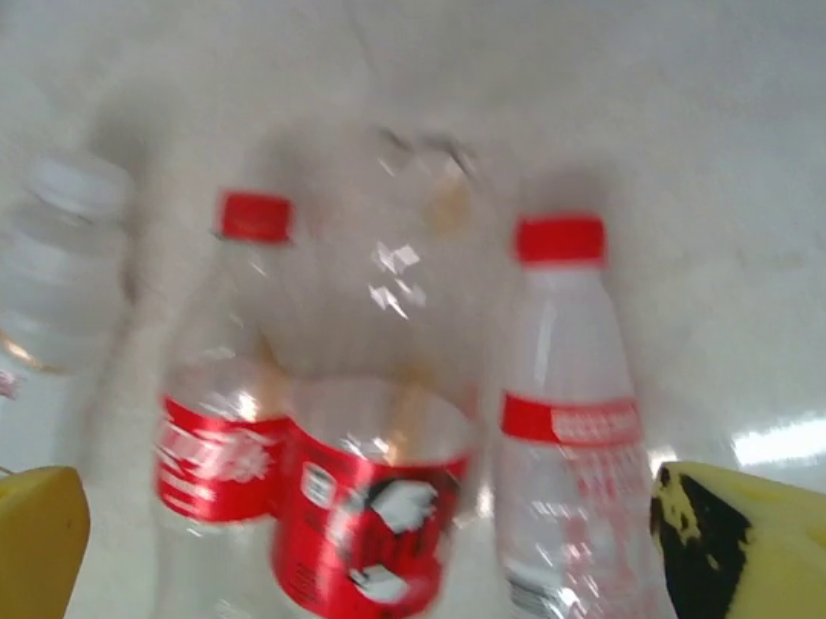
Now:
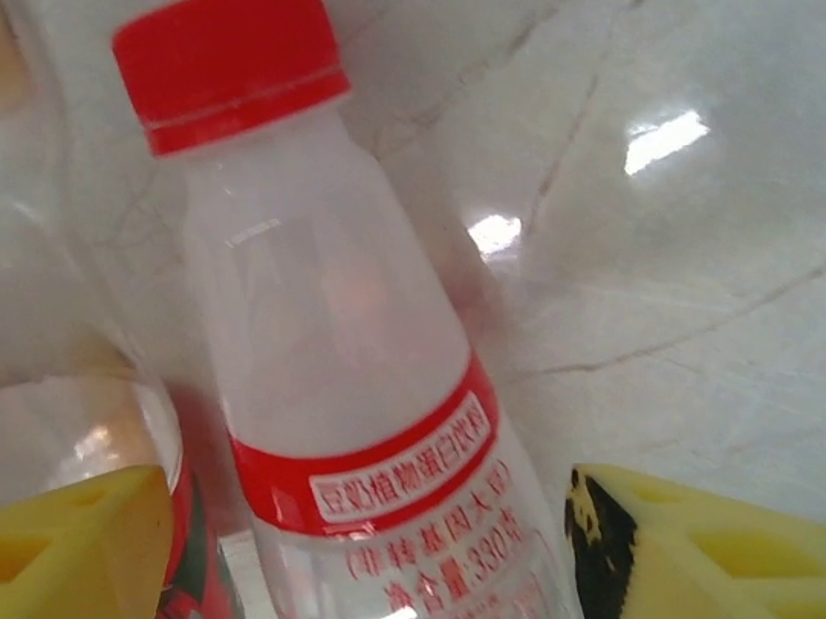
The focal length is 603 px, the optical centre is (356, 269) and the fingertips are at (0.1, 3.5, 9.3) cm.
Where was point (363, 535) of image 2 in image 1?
[571, 447]
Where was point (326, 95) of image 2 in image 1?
[595, 265]
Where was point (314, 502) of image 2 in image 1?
[552, 425]
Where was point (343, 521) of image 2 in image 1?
[563, 436]
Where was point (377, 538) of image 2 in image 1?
[579, 452]
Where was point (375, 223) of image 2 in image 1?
[603, 320]
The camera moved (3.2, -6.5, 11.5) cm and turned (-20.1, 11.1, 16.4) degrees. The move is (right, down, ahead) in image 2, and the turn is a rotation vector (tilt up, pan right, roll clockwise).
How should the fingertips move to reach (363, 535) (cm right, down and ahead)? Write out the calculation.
In image 1: (571, 447)
Lens distortion: small
Without the rotation = (571, 447) rotated by (20.1, -11.1, -16.4) degrees = (452, 183)
Disparity in y = 183 - 535 = -352 px
Pixels from centre = 183 - 269 = -86 px
Depth = (focal length * move down - pixels from centre * move ahead) / disparity = (603 * (-6.5) - (-86) * 11.5) / (-352) = (-3919.5 - (-989)) / (-352) = -2930.5 / (-352) = 8.3 cm
Right of the camera = (x - centre x) * depth / focal length = (363 - 356) * 8.3 / 603 = 0.1 cm
Down from the camera = (y - centre y) * depth / focal length = (535 - 269) * 8.3 / 603 = 3.7 cm
From the fingertips = (right, down, depth) - fingertips = (0.1, 3.7, 8.3) - (0.1, 3.5, 9.3) = (0.0, 0.2, -1.0) cm
Is that point where the fingertips would close? yes
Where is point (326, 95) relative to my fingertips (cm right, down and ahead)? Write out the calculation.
In image 1: (595, 265)
Lens distortion: small
Without the rotation = (595, 265) rotated by (20.1, -11.1, -16.4) degrees = (440, -2)
Disparity in x = 440 - 326 = 114 px
Pixels from centre = 440 - 356 = 84 px
Depth = (focal length * move right - pixels from centre * move ahead) / disparity = (603 * 3.2 - 84 * 11.5) / 114 = (1929.6 - 966) / 114 = 963.6 / 114 = 8.5 cm
Right of the camera = (x - centre x) * depth / focal length = (326 - 356) * 8.5 / 603 = -0.4 cm
Down from the camera = (y - centre y) * depth / focal length = (95 - 269) * 8.5 / 603 = -2.5 cm
From the fingertips = (right, down, depth) - fingertips = (-0.4, -2.5, 8.5) - (0.1, 3.5, 9.3) = (-0.5, -6.0, -0.8) cm
Is that point where the fingertips would close? no
